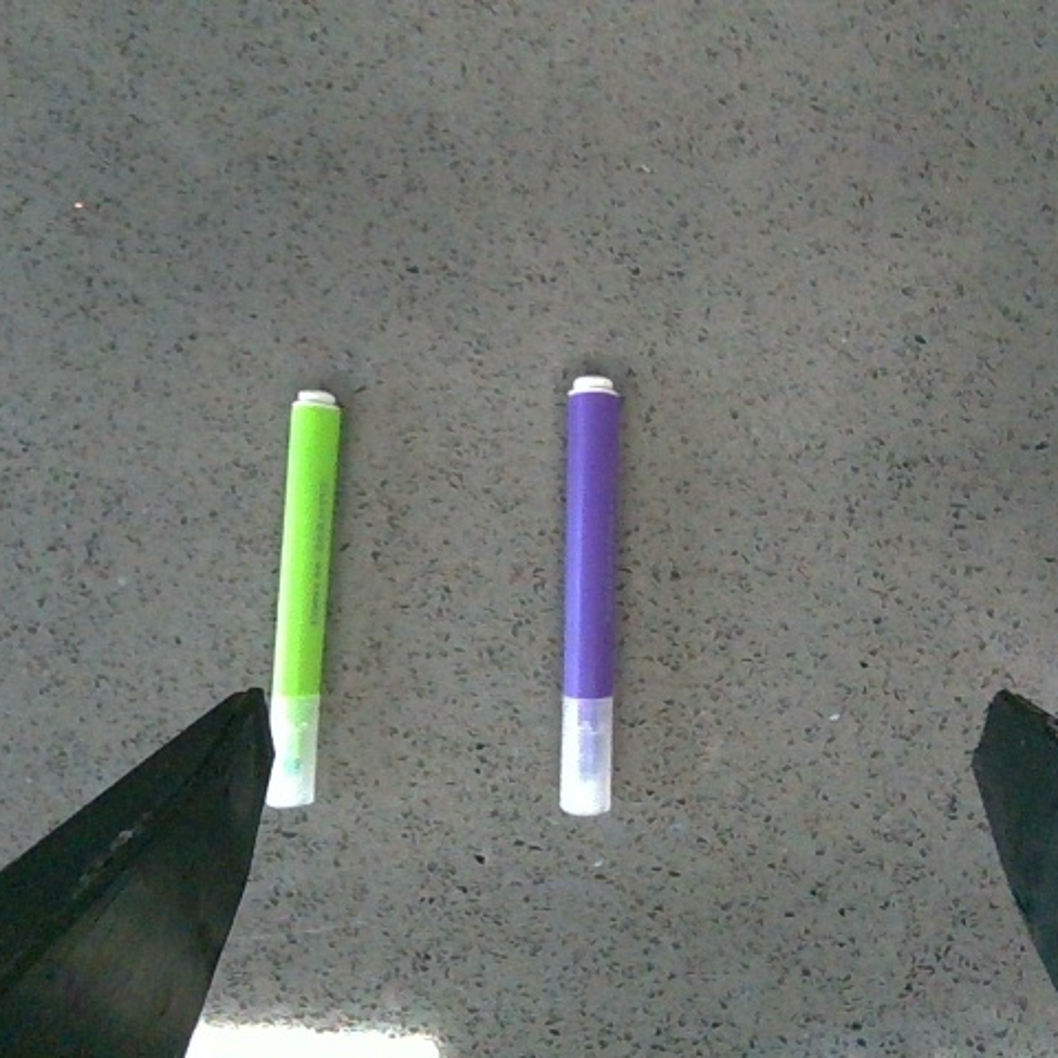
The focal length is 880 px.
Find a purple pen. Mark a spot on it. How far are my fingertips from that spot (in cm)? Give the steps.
Where the fingertips would meet: at (609, 727), depth ≈ 10.2 cm
Purple pen: at (594, 406), depth ≈ 26.7 cm
Forward = object depth − fingertip depth = 26.7 − 10.2 = 16.5 cm
Right of the fingertips ≈ 1.0 cm
Down from the fingertips ≈ -6.2 cm
Straight-line distance = √(forward² + right² + down²) = √(16.5² + 1.0² + (-6.2)²) = 17.7 cm
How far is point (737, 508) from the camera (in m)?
0.272
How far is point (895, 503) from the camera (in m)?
0.266
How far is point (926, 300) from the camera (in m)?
0.269
